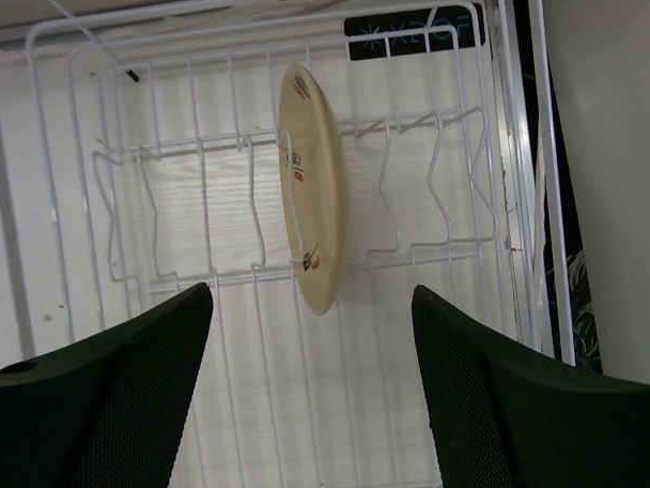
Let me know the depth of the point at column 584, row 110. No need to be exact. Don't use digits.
Three hundred thirty-two millimetres
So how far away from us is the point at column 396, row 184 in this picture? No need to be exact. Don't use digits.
Three hundred thirty-seven millimetres
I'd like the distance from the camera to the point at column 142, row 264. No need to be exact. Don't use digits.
Three hundred forty-seven millimetres
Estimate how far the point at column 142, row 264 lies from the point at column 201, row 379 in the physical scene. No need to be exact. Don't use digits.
One hundred seven millimetres
